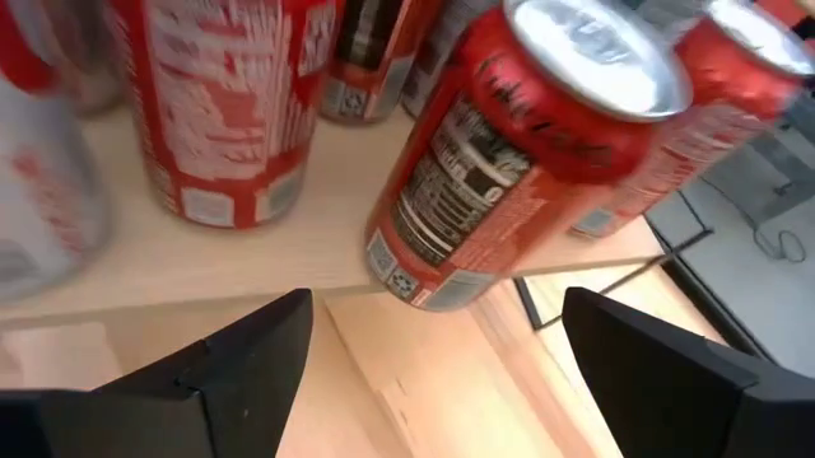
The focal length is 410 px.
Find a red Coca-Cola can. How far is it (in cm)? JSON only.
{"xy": [558, 90], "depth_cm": 10.5}
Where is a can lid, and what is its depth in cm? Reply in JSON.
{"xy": [595, 46], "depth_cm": 11.3}
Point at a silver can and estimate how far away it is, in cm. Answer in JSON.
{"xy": [55, 214], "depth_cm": 12.0}
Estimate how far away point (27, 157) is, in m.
0.102
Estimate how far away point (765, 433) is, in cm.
5.4
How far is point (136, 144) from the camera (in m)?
0.185
